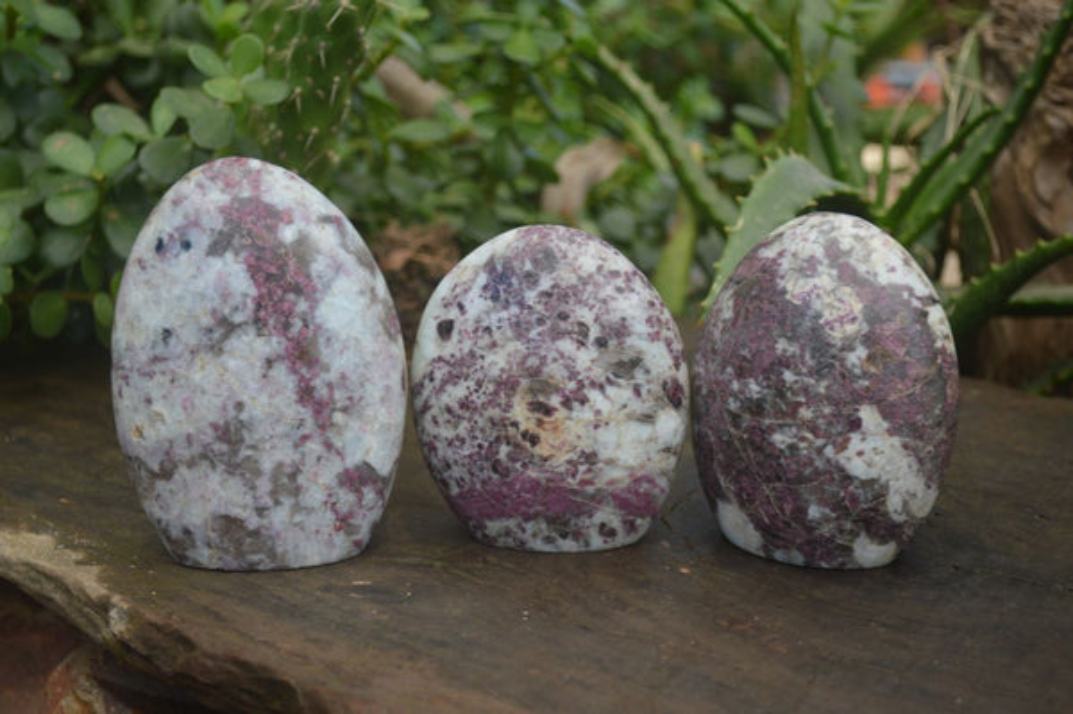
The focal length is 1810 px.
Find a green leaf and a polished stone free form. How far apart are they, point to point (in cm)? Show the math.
Green leaf: at (771, 210), depth ≈ 66.0 cm
Polished stone free form: at (256, 373), depth ≈ 53.0 cm
Difference in the image plane ≈ 17.8 cm
Depth difference = 66.0 − 53.0 = 13.0 cm
Straight-line distance = √(difference in the image plane² + depth difference²) = √(17.8² + 13.0²) = 22.0 cm
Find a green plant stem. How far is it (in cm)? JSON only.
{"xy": [676, 258], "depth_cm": 87.1}
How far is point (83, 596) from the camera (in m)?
0.521
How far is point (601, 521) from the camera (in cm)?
55.9
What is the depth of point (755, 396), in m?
0.545
